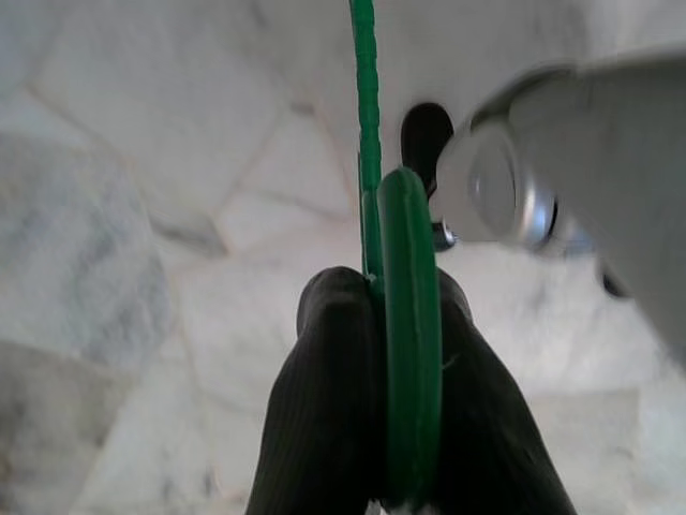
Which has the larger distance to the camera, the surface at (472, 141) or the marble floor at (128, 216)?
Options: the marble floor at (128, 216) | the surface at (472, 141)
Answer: the marble floor at (128, 216)
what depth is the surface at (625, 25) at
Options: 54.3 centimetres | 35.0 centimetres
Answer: 54.3 centimetres
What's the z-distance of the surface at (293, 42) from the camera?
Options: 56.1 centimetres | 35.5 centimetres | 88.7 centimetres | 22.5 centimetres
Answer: 56.1 centimetres
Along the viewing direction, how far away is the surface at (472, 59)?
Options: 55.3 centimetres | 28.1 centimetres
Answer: 55.3 centimetres
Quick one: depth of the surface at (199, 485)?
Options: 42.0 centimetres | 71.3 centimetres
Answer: 71.3 centimetres
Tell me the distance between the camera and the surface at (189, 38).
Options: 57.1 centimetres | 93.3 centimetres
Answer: 57.1 centimetres
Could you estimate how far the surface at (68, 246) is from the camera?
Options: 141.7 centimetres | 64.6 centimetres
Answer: 64.6 centimetres
